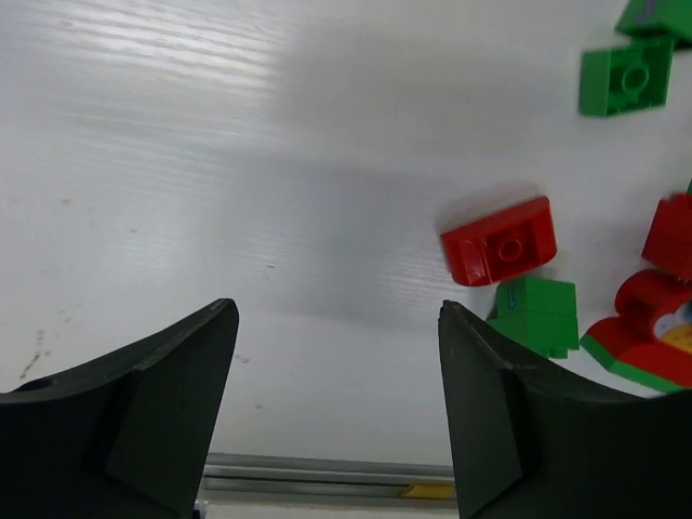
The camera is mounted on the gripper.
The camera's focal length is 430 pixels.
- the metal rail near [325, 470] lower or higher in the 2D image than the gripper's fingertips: lower
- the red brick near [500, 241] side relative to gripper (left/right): right
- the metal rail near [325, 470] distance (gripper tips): 21.8 centimeters
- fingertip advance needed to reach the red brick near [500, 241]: 7.4 centimeters
